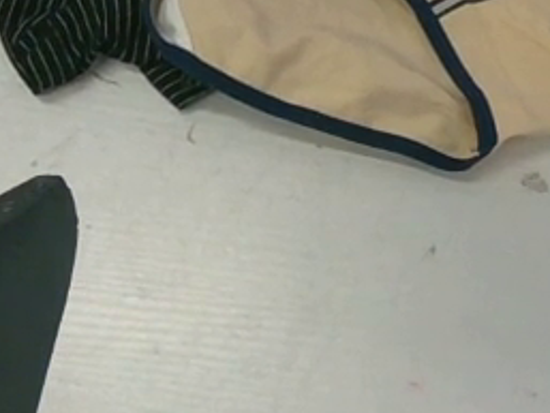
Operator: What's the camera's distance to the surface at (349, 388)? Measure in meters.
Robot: 0.371 m
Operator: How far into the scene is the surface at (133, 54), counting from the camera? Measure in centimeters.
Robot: 39.8 cm
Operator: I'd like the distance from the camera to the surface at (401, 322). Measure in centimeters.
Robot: 37.6 cm
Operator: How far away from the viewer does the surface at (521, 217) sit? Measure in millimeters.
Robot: 382 mm
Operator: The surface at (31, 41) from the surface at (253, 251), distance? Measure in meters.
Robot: 0.129 m
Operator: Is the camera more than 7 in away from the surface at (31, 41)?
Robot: yep
